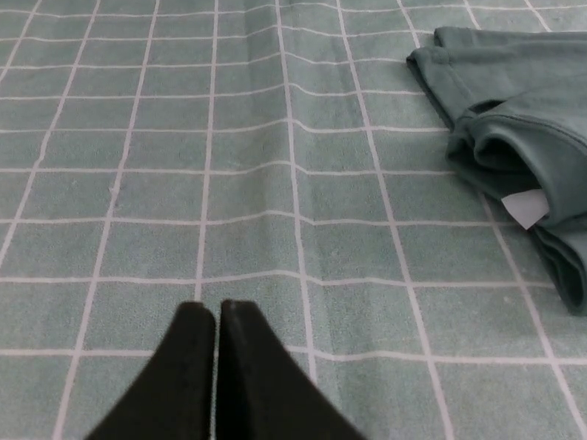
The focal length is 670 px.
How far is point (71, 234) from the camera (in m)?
0.327
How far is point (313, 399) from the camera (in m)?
0.083
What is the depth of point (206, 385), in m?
0.088
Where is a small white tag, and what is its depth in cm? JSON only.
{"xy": [527, 204], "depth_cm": 29.3}
